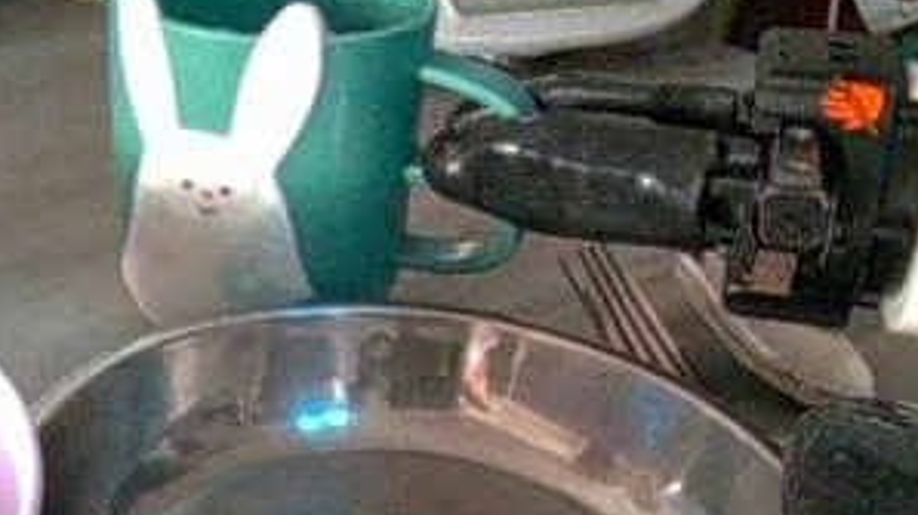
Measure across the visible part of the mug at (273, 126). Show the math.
Actual span: about 9.9 cm
Edge pixels: (116, 140), (534, 105)
Span in the image = sqrt((534 - 116)^2 + (140 - 105)^2) = 419 px
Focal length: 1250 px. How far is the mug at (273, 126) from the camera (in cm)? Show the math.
Depth = focal length * actual span / span in the image = 1250 * 9.9 / 419 = 29.5 cm
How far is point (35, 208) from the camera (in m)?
0.40
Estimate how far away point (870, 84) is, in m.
0.25
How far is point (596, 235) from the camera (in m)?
0.28
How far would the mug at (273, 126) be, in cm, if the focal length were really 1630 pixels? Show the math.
Depth = focal length * actual span / span in the image = 1630 * 9.9 / 419 = 38.5 cm
